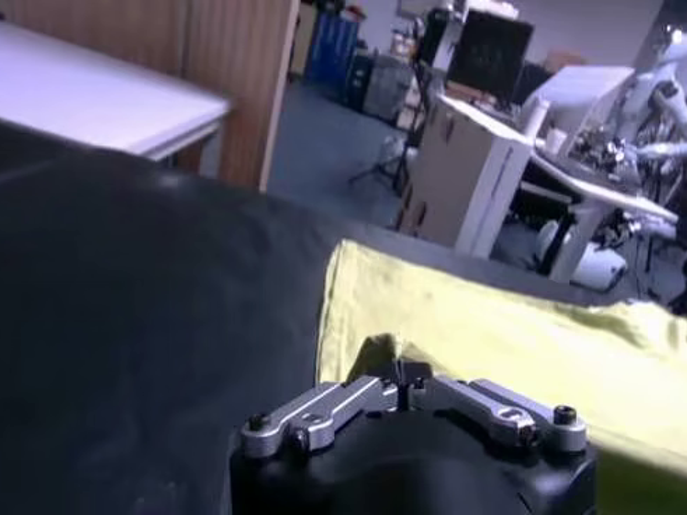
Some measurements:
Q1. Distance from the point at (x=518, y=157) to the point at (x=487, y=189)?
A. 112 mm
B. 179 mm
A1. A

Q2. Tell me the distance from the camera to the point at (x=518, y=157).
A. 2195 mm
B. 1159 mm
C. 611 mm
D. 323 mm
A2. B

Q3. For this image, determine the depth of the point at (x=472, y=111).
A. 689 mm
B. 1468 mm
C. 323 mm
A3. B

